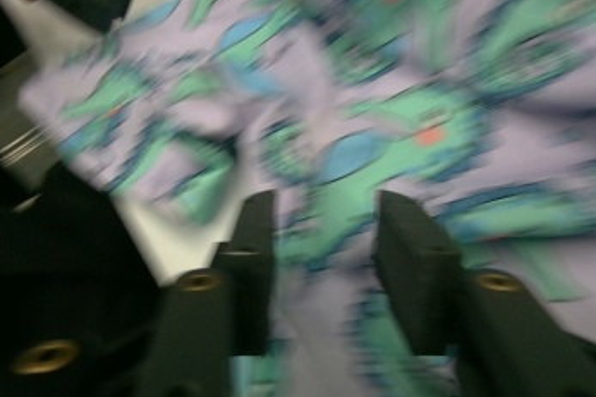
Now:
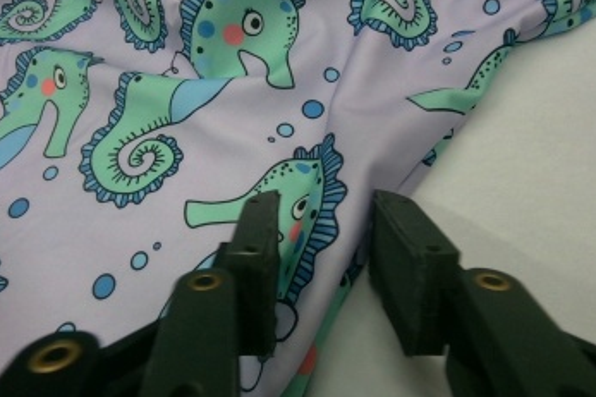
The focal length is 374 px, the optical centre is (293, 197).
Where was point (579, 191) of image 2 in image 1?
out of view
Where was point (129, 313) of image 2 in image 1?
hidden
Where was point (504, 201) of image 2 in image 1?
out of view
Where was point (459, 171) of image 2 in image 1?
out of view
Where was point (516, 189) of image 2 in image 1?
out of view
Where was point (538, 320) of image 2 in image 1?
on the gripper
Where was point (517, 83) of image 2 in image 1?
out of view
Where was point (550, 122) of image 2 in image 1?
out of view
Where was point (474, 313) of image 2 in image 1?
on the gripper
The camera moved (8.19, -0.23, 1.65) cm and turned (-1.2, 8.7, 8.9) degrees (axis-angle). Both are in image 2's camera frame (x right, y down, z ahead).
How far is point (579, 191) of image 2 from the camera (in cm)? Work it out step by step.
Match in image 1: out of view, so can't triangulate
Depth ~ 10.4 cm
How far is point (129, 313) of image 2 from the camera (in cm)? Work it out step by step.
Match in image 1: hidden, so can't triangulate
Depth ~ 9.3 cm
